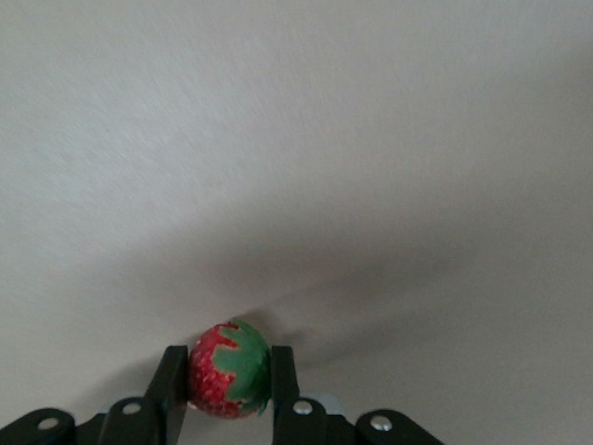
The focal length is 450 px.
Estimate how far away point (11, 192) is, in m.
0.173
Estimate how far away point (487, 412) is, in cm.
18.1
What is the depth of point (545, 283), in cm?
18.2
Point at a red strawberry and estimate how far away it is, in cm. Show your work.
Position in the image: (230, 357)
Opposite edges: (229, 321), (229, 417)
Apparent span = 417 - 321 = 96 px
Actual span ≈ 3.0 cm
Depth = focal length × actual span / apparent span = 450 × 3.0 / 96 = 14.1 cm
